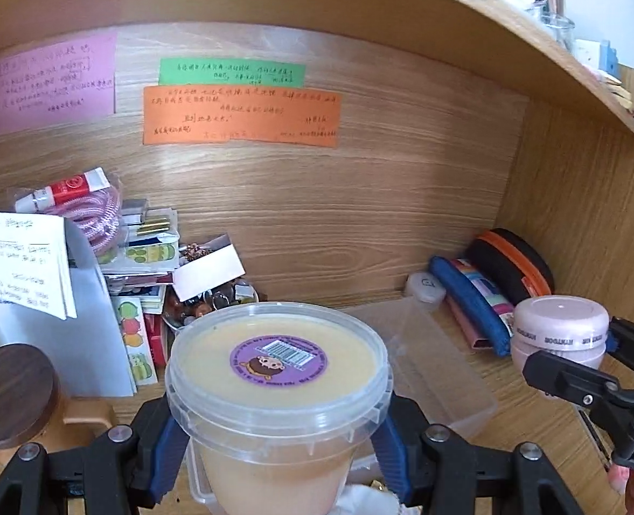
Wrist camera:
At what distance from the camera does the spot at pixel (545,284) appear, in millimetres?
Looks like 377 millimetres.
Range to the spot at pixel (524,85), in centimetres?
The depth is 32.3 centimetres.
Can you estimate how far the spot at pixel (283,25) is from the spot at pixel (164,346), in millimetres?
Best guess: 340 millimetres.
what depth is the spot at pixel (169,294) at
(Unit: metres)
0.314 metres.
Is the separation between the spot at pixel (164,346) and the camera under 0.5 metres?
Yes
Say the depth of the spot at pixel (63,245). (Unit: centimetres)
Around 14.7 centimetres.
